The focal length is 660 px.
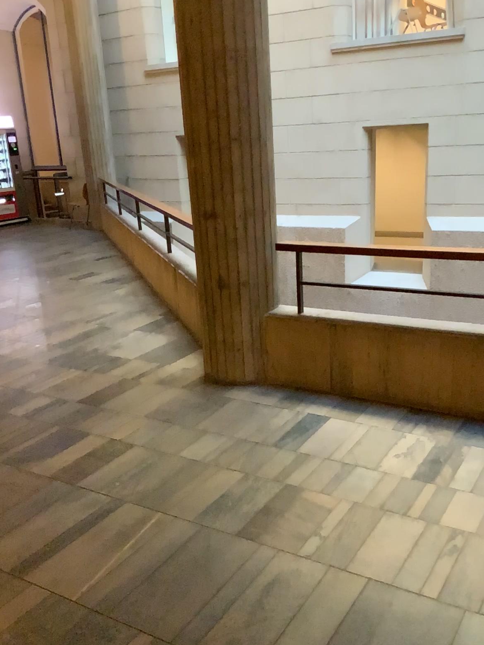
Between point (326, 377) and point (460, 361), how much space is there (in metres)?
0.83

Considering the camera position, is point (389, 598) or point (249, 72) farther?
point (249, 72)

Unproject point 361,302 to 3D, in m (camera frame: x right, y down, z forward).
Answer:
(0.76, -0.13, 4.23)

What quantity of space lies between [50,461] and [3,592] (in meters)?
1.02

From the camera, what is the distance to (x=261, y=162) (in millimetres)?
4058

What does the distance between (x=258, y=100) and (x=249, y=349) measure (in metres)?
1.53

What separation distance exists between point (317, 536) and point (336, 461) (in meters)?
0.65

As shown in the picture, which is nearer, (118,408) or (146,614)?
(146,614)

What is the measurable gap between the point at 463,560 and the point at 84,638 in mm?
1393

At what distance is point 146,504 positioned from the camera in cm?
298

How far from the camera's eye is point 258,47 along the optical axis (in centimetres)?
387

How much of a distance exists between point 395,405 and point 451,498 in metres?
1.05

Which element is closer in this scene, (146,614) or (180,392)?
(146,614)

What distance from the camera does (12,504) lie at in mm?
3028

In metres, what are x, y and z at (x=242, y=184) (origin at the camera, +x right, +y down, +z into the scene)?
(0.01, -0.83, 4.01)

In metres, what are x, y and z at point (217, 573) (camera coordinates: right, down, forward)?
(-0.09, 0.95, 2.48)

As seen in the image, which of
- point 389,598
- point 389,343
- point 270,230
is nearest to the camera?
point 389,598

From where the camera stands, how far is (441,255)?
3553 millimetres

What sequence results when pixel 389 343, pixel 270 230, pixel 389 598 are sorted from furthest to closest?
pixel 270 230, pixel 389 343, pixel 389 598

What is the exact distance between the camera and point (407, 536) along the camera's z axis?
2617mm

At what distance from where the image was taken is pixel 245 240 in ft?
13.5

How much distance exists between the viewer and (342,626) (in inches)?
85.2

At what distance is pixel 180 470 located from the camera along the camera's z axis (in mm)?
3274
